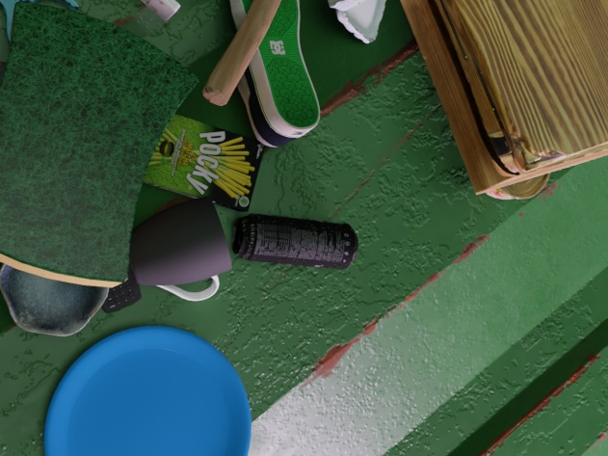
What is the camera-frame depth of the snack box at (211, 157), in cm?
97.9
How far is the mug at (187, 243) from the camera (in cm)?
94.7
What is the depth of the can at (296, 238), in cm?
98.8
